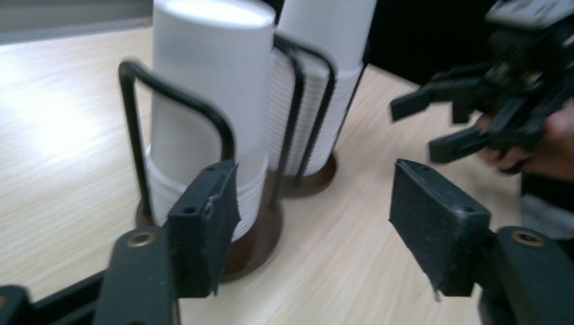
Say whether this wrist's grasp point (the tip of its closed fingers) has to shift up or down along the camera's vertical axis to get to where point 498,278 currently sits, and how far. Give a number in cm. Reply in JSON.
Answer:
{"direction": "down", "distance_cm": 1.8}

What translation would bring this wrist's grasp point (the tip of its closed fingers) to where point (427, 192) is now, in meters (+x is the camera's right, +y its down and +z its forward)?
(0.027, 0.002, -0.034)

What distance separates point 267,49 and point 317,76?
7.6 centimetres

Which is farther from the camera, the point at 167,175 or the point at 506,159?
the point at 506,159

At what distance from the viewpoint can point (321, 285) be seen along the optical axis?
0.202m

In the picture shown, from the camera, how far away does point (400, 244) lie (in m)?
0.246

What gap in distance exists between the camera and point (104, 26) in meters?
1.492

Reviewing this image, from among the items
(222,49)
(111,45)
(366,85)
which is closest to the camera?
(222,49)

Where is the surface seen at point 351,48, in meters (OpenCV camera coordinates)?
(0.046, -0.080, 0.206)

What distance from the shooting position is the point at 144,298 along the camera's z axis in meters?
0.051

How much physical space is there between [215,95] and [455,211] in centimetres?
10.4

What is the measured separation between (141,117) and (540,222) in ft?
5.155

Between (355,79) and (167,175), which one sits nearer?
(167,175)

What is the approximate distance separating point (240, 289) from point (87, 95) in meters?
0.269

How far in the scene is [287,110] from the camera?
0.748ft

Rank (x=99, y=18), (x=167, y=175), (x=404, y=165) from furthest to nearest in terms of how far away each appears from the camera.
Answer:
(x=99, y=18) > (x=167, y=175) > (x=404, y=165)

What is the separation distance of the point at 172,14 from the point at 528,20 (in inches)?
10.12

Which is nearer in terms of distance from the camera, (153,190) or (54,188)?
(153,190)

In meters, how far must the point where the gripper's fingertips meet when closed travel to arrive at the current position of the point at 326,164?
0.179

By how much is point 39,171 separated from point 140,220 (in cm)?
9.9

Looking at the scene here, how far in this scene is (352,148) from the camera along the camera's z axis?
0.347m

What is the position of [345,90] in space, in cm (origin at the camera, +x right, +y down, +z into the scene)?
(4.6, -5.5, 22.5)

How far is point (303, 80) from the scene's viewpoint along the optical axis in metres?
0.167

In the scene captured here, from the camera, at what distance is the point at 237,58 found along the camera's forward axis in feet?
0.415

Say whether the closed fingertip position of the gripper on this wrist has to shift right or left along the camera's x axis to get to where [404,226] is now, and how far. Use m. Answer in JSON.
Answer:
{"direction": "right", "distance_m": 0.026}

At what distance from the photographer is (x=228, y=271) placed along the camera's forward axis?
0.184 meters

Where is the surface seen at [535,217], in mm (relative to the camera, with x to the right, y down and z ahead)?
(1073, 239, 1249)
